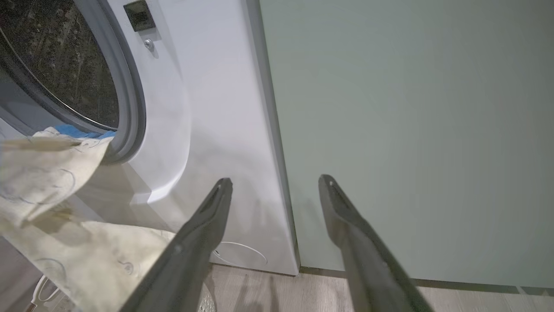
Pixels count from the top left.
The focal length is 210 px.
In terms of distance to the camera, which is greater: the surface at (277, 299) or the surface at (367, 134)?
The surface at (277, 299).
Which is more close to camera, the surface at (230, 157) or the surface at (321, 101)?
The surface at (321, 101).
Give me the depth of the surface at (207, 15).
~15 cm.
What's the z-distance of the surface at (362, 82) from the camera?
~16 cm.
